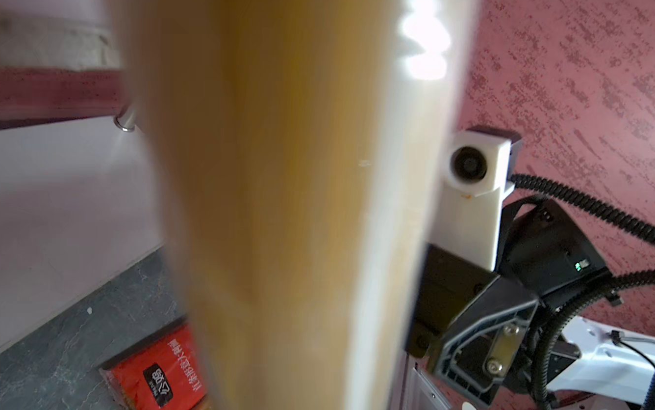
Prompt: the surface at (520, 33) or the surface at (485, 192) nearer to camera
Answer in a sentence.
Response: That's the surface at (485, 192).

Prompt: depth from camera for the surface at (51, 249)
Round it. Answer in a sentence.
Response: The depth is 0.31 m.

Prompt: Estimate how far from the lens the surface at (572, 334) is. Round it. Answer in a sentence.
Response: It's 0.32 m away.

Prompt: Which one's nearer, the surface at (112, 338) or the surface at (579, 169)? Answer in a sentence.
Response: That would be the surface at (112, 338).

